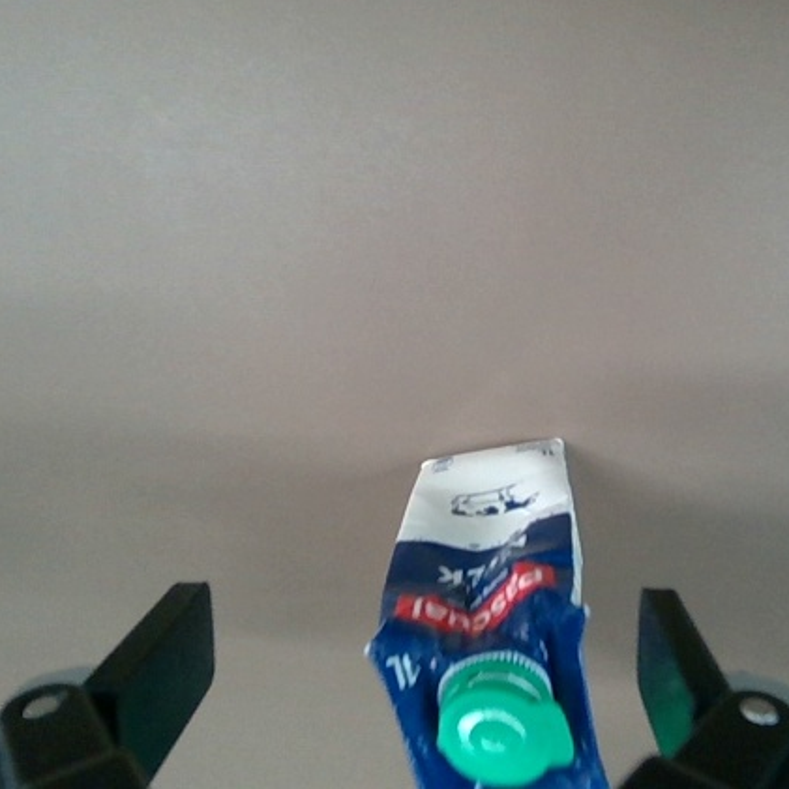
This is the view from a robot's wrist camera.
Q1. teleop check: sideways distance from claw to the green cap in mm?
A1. Right: 17 millimetres

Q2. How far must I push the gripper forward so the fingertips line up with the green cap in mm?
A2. 17 millimetres

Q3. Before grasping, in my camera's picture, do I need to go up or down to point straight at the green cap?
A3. Down

